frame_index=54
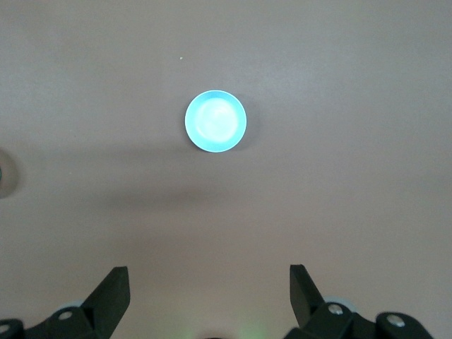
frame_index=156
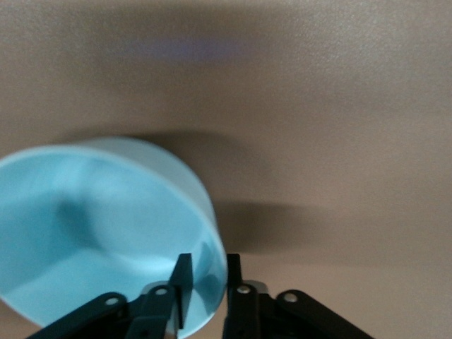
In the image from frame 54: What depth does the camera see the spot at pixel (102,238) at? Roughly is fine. Approximately 0.62 m
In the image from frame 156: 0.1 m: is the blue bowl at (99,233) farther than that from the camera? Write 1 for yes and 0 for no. 1
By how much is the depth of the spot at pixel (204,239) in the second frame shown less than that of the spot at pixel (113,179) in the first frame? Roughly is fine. 0.44 m
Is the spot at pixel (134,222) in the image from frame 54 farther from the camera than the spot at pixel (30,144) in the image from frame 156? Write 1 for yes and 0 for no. 1
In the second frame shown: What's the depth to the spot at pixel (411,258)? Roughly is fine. Approximately 0.16 m
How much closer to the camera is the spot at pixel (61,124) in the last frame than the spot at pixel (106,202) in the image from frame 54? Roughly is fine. 0.47 m
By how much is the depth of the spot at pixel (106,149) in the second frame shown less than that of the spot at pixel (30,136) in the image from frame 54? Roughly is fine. 0.46 m
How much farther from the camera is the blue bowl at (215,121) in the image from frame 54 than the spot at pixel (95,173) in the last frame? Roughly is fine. 0.42 m
